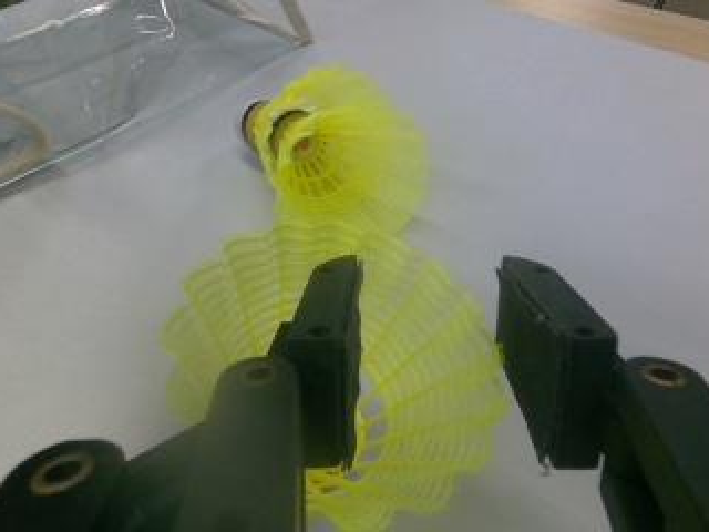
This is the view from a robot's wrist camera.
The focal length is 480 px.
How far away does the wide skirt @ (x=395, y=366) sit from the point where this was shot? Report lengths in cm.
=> 16.2 cm.
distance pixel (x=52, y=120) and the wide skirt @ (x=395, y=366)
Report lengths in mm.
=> 268 mm.
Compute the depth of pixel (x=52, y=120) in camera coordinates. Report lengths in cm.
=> 30.0 cm.
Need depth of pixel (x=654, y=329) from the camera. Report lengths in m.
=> 0.162 m.
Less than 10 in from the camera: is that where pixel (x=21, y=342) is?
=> Yes.
